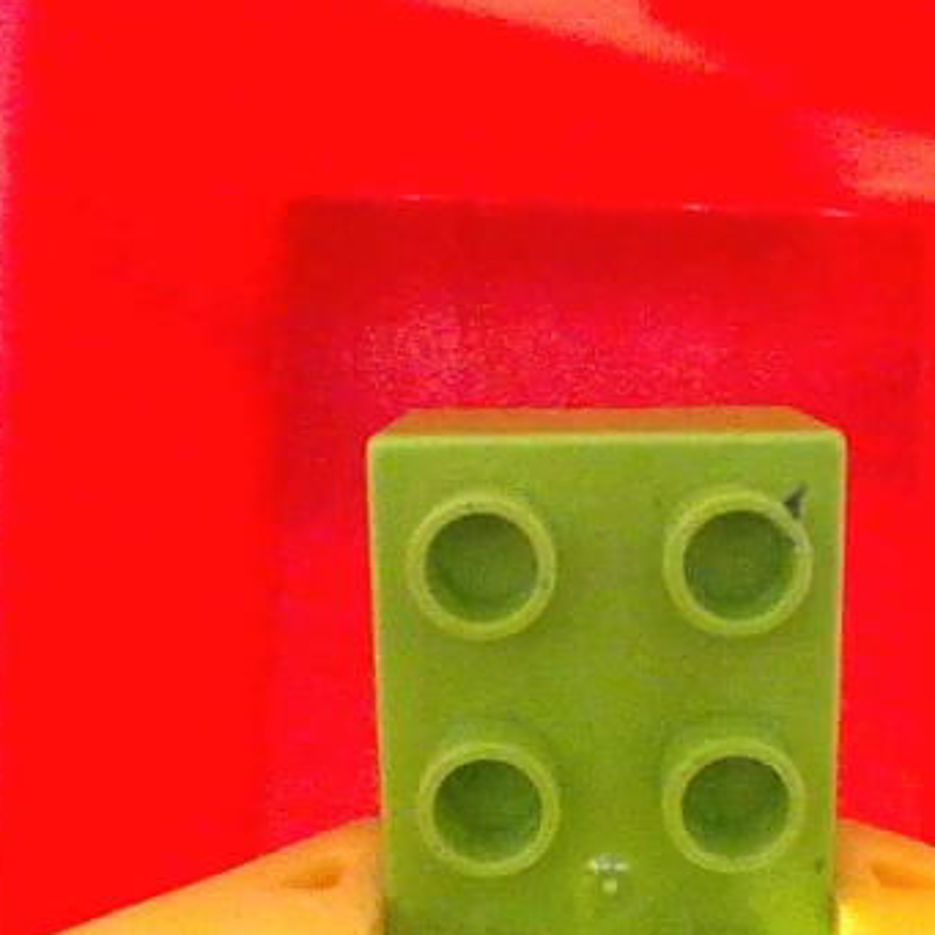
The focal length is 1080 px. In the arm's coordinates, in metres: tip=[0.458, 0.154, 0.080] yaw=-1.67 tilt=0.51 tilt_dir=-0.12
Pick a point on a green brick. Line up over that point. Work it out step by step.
Green brick: pixel (599, 708)
Where the gripper would land: (602, 877)
Offset right in the image: about 0.000 m
Offset up in the image: about 0.018 m
Image right, in the arm's axes = (cos(yaw), sin(yaw)) = (cos(-1.67), sin(-1.67)) = (-0.099, -0.995)
Image up, in the arm's axes = (-sin(yaw), cos(yaw)) = (0.995, -0.099)
Move = offset right * image right + offset up * image up = 0.000 * (-0.099, -0.995) + 0.018 * (0.995, -0.099) = (0.018, -0.002) m
Target = tip + move = (0.458, 0.154) + (0.018, -0.002) = (0.476, 0.152) m
Distance to move = sqrt(0.018^2 + (-0.002)^2) = 0.018 m
Lined up to begin with (within 0.02 m)? 0.018 < 0.02, so yes
